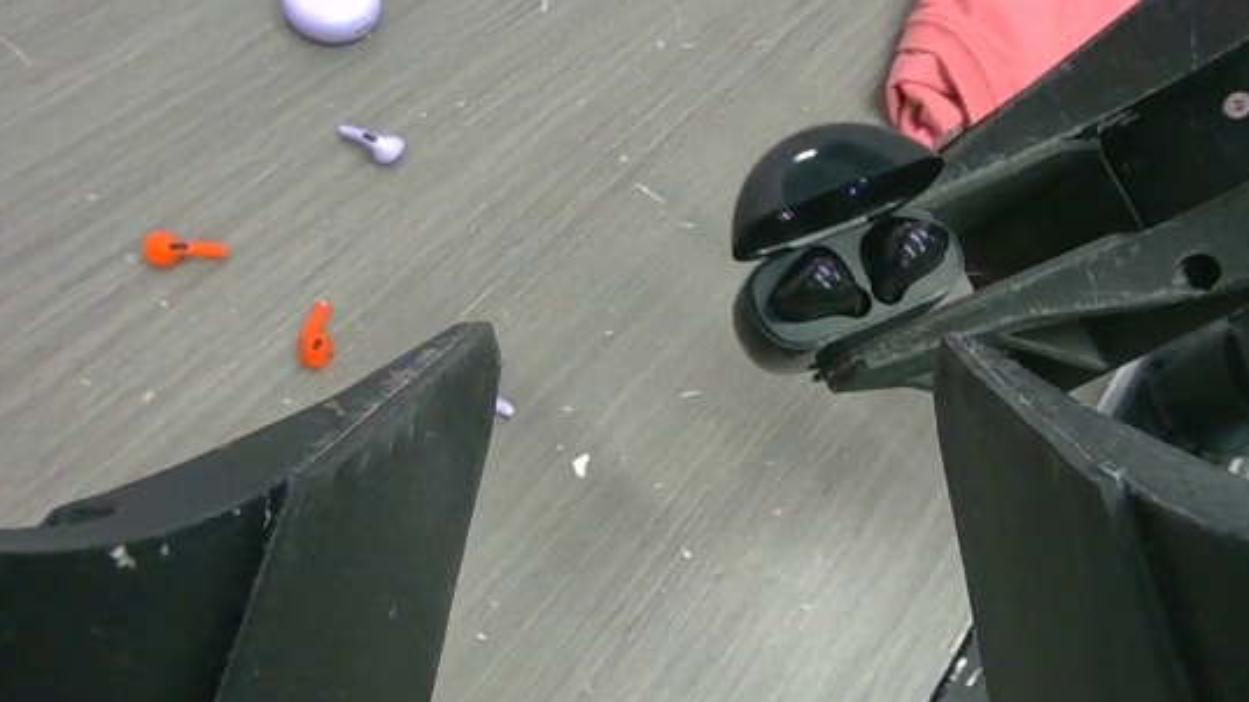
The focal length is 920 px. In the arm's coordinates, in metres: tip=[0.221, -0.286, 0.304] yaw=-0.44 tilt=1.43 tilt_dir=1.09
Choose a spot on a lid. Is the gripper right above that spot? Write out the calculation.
Lid: pixel (826, 178)
Spot straight below the gripper: (526, 618)
Error right in the image ≈ 0.020 m
Error up in the image ≈ 0.035 m
Image right, in the arm's axes = (cos(yaw), sin(yaw)) = (cos(-0.44), sin(-0.44)) = (0.905, -0.426)
Image up, in the arm's axes = (-sin(yaw), cos(yaw)) = (0.426, 0.905)
Move = error right × image right + error up × image up = 0.020 × (0.905, -0.426) + 0.035 × (0.426, 0.905) = (0.033, 0.023) m
New position = tip + move = (0.221, -0.286) + (0.033, 0.023) = (0.254, -0.263) m
Length of the move = √(0.033² + 0.023²) = 0.040 m
Lined up (within 0.02 m)? 0.040 ≥ 0.02, so no
